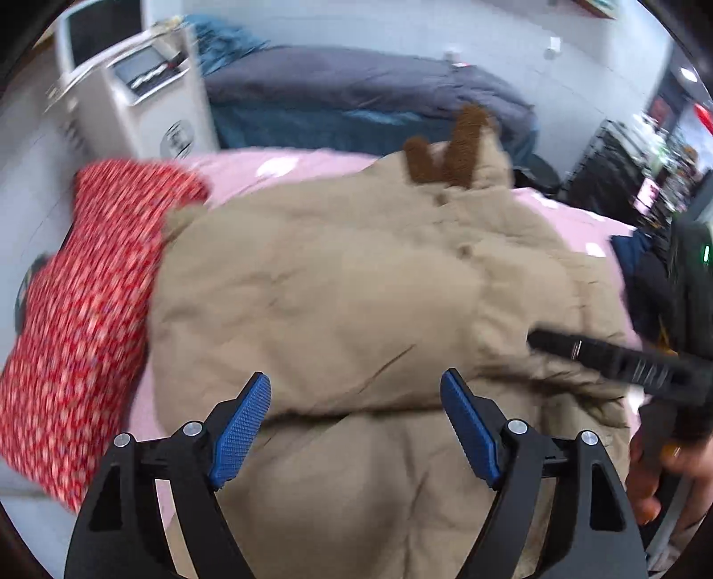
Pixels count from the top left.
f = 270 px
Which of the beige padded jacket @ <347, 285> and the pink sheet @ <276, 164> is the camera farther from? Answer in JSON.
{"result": "pink sheet"}
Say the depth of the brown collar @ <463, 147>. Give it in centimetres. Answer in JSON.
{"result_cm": 33.9}
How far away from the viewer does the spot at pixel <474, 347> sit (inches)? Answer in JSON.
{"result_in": 7.8}
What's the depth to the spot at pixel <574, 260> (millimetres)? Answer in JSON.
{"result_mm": 279}
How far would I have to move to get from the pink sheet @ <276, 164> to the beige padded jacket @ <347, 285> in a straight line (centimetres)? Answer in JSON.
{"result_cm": 36.3}
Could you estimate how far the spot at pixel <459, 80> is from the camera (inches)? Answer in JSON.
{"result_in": 27.5}
